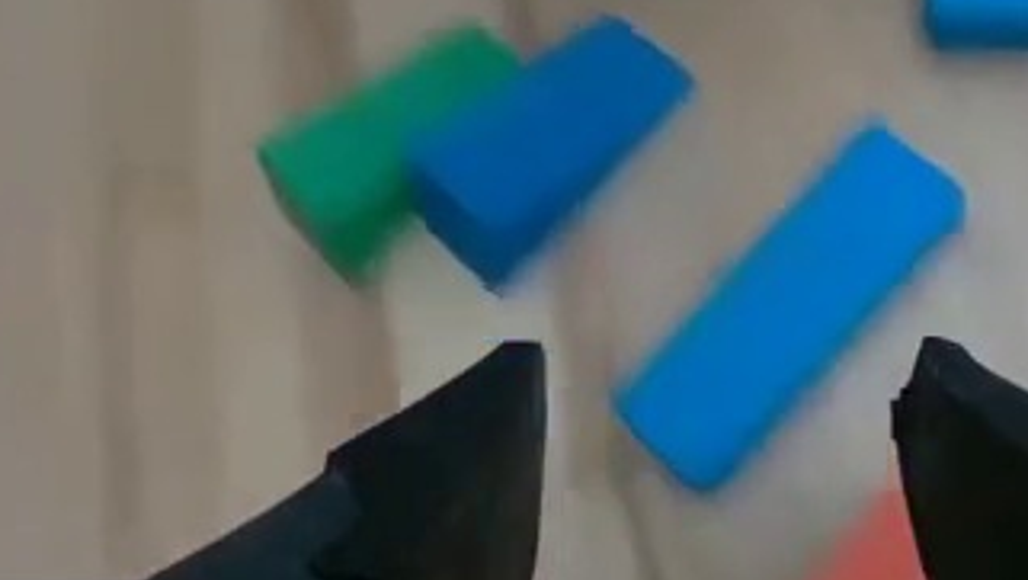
The blue block seen at (827, 264) — how wide is it in reality?
That'd be about 1.0 inches.
how long is the blue block seen at (827, 264)
It comes to about 3.0 inches.
